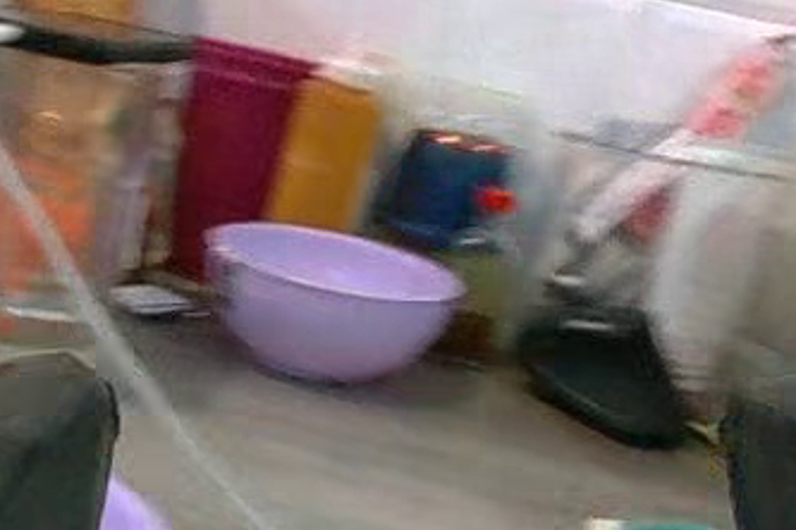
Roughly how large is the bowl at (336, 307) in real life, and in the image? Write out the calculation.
Actual size ~ 12.5 cm
Edges: (212, 287), (446, 326)
Size in the image = sqrt((446 - 212)**2 + (326 - 287)**2) = 237 px
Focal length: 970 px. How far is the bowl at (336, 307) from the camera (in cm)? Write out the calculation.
Depth = focal length * actual size / size in the image = 970 * 12.5 / 237 = 51.2 cm
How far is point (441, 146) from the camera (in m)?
0.617
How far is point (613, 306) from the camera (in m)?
0.563
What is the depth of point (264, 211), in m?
0.622
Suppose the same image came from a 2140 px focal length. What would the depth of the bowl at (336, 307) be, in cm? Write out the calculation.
Depth = focal length * actual size / size in the image = 2140 * 12.5 / 237 = 112.9 cm
